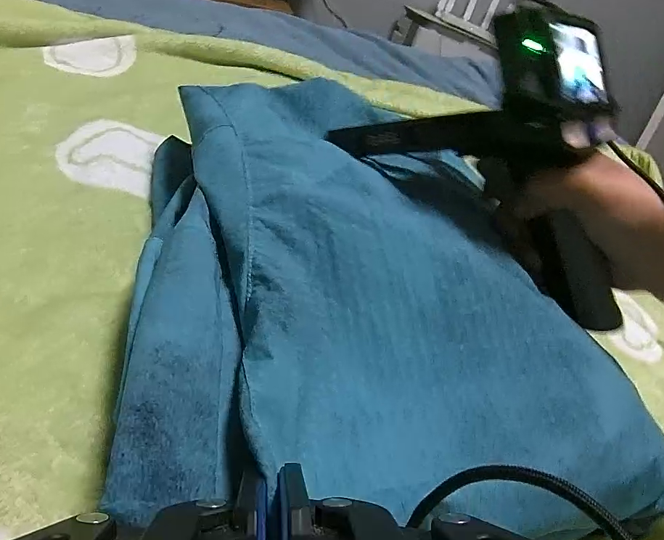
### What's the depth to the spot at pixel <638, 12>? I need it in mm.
1772 mm.

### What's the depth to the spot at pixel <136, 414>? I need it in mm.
157 mm.

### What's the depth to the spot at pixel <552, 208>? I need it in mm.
276 mm.

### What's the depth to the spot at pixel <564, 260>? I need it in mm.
272 mm.

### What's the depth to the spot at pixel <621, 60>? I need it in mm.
1889 mm.

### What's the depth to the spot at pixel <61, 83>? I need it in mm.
480 mm.

